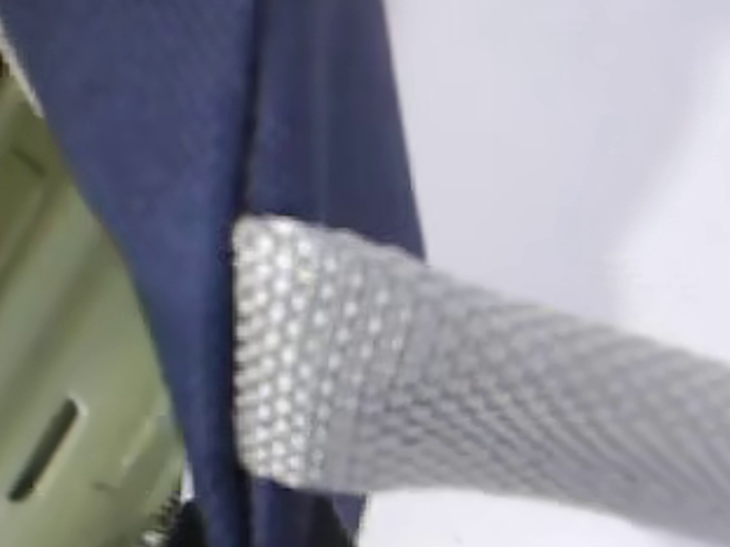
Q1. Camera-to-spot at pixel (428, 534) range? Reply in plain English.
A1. In camera coordinates, the spot at pixel (428, 534) has a depth of 27.5cm.

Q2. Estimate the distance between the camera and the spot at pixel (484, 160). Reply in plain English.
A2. The range from the camera to the spot at pixel (484, 160) is 27.7cm.

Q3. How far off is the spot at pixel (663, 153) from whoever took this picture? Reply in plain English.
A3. The spot at pixel (663, 153) appears at a camera distance of 26.9cm.

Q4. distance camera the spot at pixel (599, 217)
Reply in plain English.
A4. The picture puts the spot at pixel (599, 217) at a depth of 26.9cm.

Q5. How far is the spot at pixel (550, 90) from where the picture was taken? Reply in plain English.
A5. The range from the camera to the spot at pixel (550, 90) is 27.7cm.

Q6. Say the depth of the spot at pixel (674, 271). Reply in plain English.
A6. The spot at pixel (674, 271) appears at a camera distance of 26.4cm.

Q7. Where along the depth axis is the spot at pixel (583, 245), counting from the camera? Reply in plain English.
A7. Along the camera's viewing axis, the spot at pixel (583, 245) is 26.9cm out.

